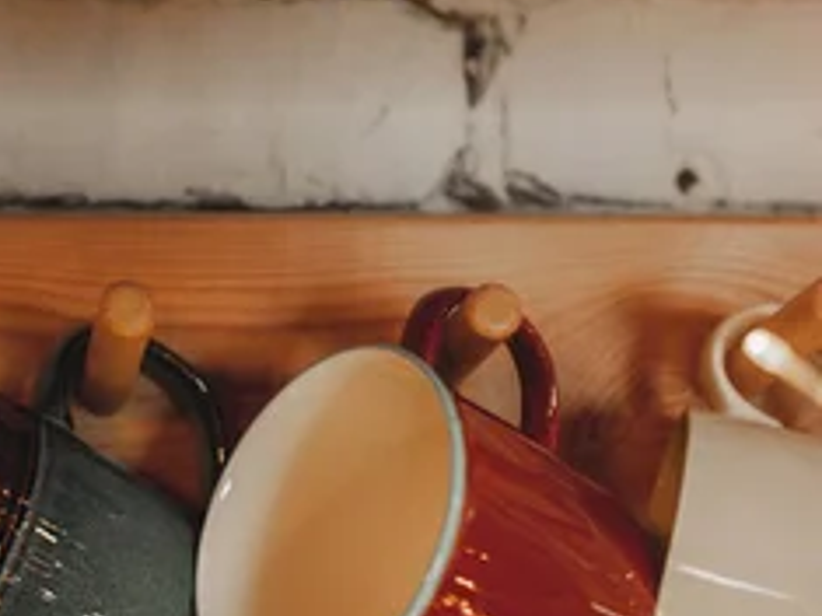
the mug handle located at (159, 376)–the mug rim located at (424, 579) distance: 10.4 centimeters
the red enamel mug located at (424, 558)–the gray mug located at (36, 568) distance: 11.1 centimeters
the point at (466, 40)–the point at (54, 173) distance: 12.3 centimeters
